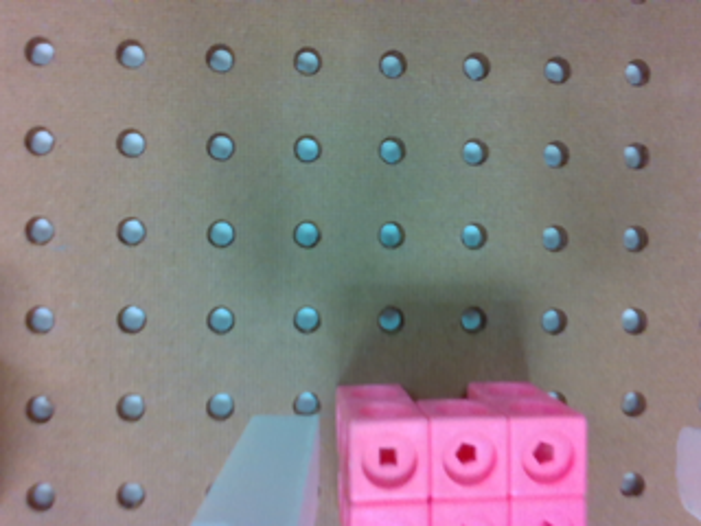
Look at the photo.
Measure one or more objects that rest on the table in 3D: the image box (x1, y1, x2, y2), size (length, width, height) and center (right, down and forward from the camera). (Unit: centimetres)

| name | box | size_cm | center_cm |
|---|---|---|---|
| pink plastic cube block | [418, 399, 508, 500] | [2.0, 1.9, 4.1] | [2.7, 4.7, 18.5] |
| pink plastic cube block | [340, 399, 429, 504] | [2.1, 2.1, 4.1] | [0.7, 4.7, 18.3] |

